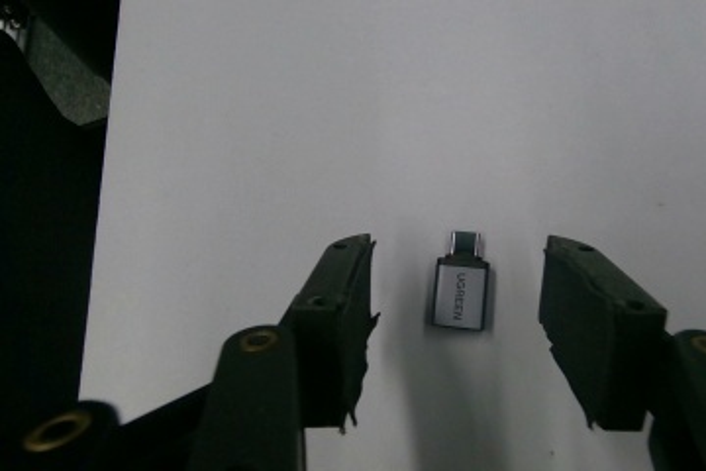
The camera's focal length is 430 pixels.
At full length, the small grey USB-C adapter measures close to 1 inch.
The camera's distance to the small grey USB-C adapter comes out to 4 inches.
